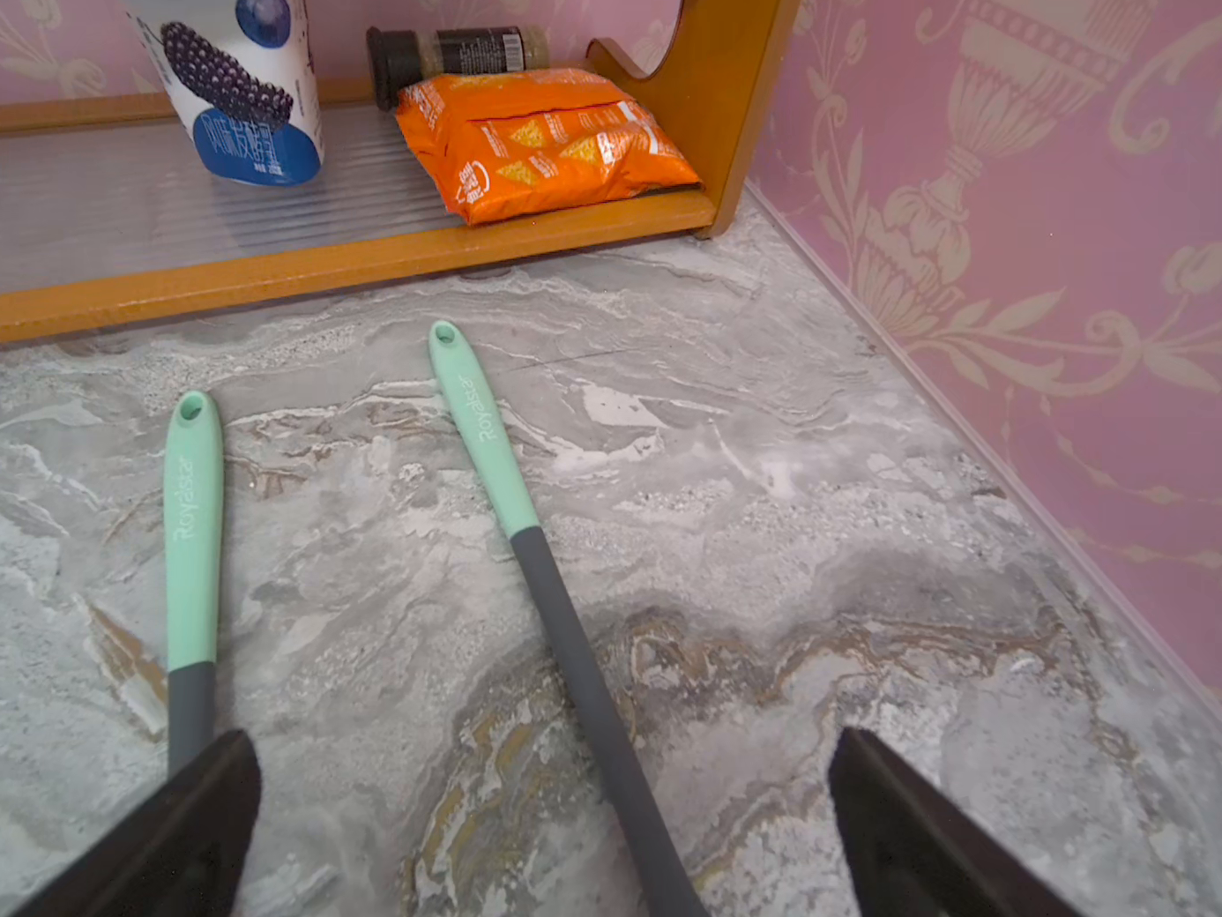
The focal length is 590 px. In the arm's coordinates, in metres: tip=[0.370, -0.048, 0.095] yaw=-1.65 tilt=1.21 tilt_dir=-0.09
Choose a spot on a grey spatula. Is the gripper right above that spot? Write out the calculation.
Grey spatula: at (562, 634)
Where the gripper would land: (530, 865)
Gap right in the picture ≈ 0.009 m
Gap up in the picture ≈ 0.057 m
Picture right, in the arm's axes = (cos(yaw), sin(yaw)) = (cos(-1.65), sin(-1.65)) = (-0.079, -0.997)
Picture up, in the arm's axes = (-sin(yaw), cos(yaw)) = (0.997, -0.079)
Move = gap right · picture right + gap up · picture up = 0.009 · (-0.079, -0.997) + 0.057 · (0.997, -0.079) = (0.056, -0.013) m
Target = tip + move = (0.370, -0.048) + (0.056, -0.013) = (0.426, -0.061) m
Length of the move = √(0.056² + (-0.013)²) = 0.057 m
Lined up (within 0.02 m)? 0.057 ≥ 0.02, so no
